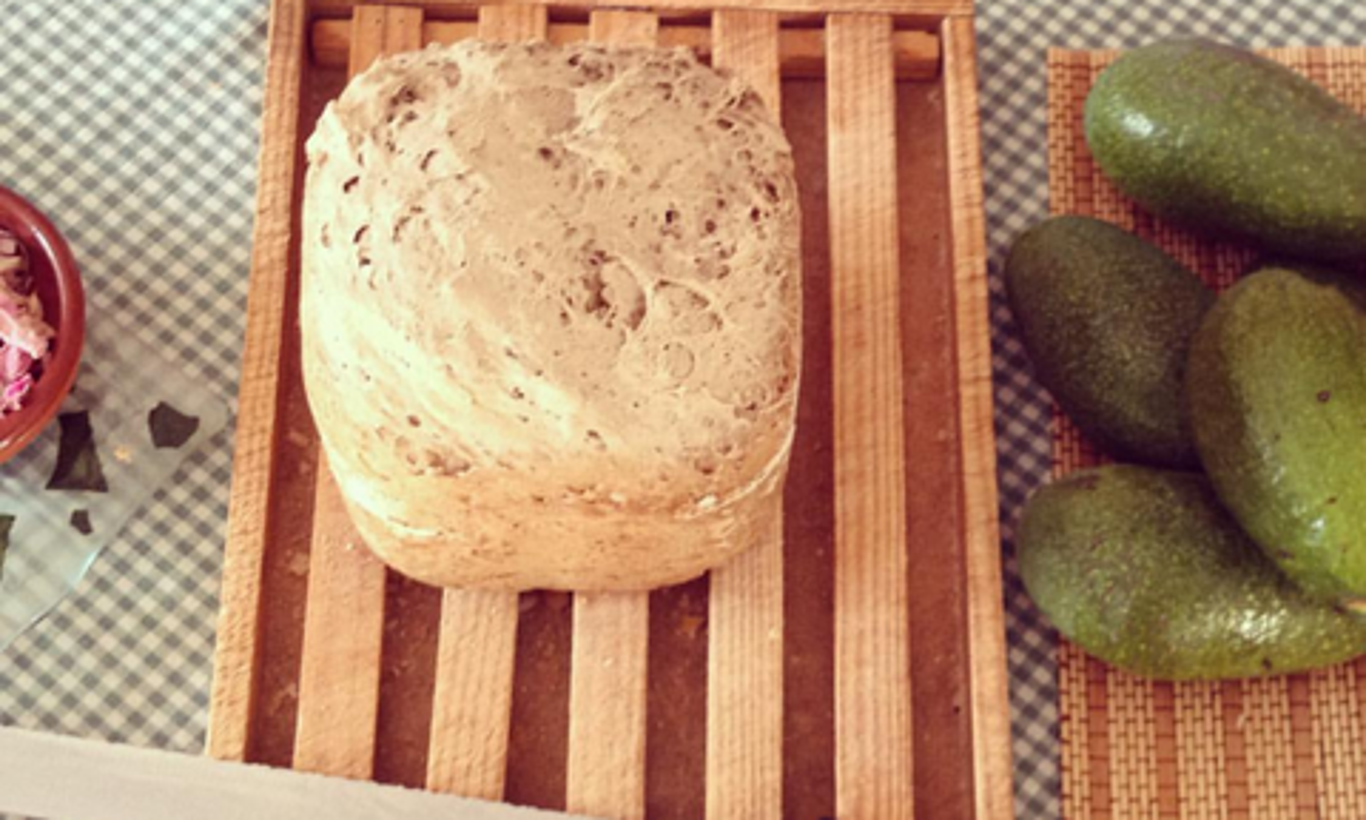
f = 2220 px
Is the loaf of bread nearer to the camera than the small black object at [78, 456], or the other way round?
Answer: loaf of bread
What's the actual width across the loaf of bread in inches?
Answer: 5.3
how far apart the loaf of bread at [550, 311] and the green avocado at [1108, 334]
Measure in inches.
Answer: 6.8
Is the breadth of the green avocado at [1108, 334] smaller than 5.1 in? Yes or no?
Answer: Yes.
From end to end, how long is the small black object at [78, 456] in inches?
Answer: 0.9
